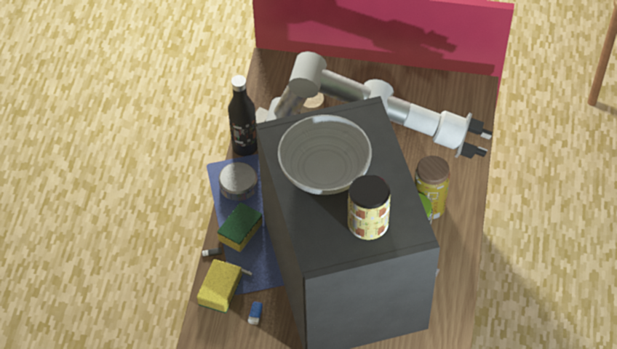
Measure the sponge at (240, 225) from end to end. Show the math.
Actual size: about 9.6 cm
Opposite edges: (226, 244), (253, 209)
Size in the image = sqrt((253 - 226)^2 + (244 - 209)^2) = 44 px
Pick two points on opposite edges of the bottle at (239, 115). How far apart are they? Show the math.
Actual size: about 5.8 cm
Opposite edges: (229, 117), (255, 114)
Size in the image = sqrt((255 - 229)^2 + (117 - 114)^2) = 26 px
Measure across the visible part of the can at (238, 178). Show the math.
Actual size: about 8.7 cm
Opposite edges: (238, 162), (238, 200)
Size in the image = 200 - 162 = 38 px
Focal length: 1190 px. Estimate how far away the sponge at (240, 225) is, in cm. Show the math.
Distance from the camera = focal length * actual size / size in the image = 1190 * 9.6 / 44 = 259.6 cm
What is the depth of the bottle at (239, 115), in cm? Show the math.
Distance from the camera = focal length * actual size / size in the image = 1190 * 5.8 / 26 = 265.5 cm
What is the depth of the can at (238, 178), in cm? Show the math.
Distance from the camera = focal length * actual size / size in the image = 1190 * 8.7 / 38 = 272.4 cm
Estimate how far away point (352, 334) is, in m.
2.351
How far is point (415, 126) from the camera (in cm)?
249.5
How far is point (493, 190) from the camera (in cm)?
351.6
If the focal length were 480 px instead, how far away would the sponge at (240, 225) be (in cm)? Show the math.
Distance from the camera = focal length * actual size / size in the image = 480 * 9.6 / 44 = 104.7 cm
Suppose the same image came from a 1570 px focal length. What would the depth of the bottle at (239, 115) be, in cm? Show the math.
Distance from the camera = focal length * actual size / size in the image = 1570 * 5.8 / 26 = 350.2 cm
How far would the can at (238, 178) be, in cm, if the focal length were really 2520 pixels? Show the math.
Distance from the camera = focal length * actual size / size in the image = 2520 * 8.7 / 38 = 576.9 cm
